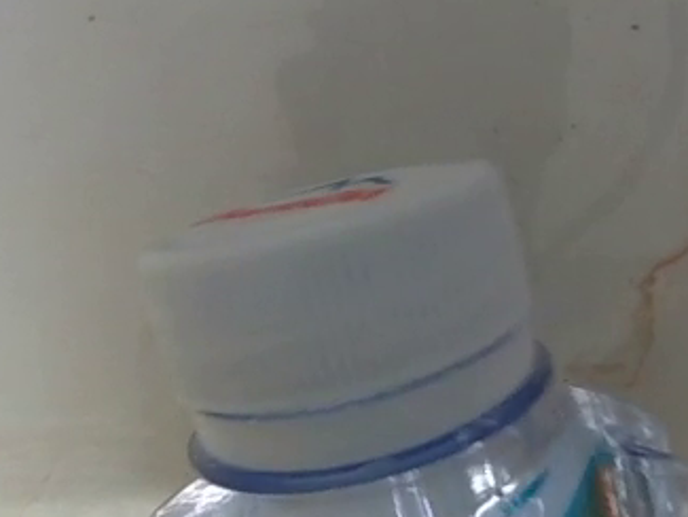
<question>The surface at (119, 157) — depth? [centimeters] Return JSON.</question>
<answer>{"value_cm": 10.2}</answer>
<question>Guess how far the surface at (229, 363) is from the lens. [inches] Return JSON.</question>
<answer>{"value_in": 3.2}</answer>
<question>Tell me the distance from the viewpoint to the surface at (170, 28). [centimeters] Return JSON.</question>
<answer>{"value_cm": 9.8}</answer>
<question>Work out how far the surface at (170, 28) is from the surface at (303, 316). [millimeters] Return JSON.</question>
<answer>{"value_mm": 39}</answer>
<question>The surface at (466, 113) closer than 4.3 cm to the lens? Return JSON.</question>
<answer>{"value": false}</answer>
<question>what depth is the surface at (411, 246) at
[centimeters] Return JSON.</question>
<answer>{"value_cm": 8.1}</answer>
